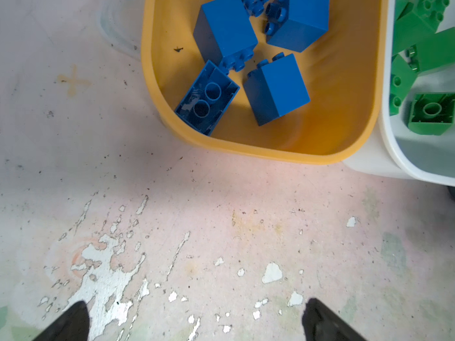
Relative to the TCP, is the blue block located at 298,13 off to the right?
Yes.
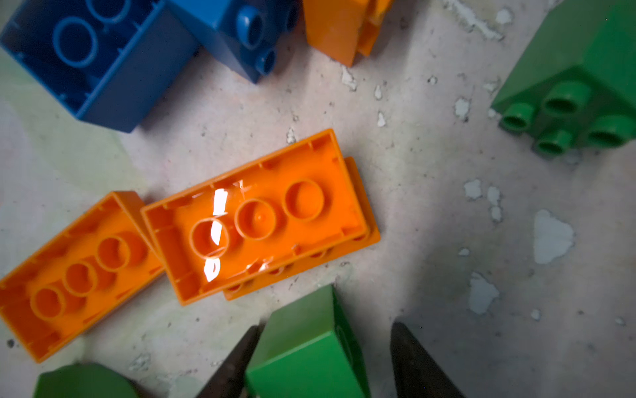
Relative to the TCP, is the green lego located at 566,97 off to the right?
Yes.
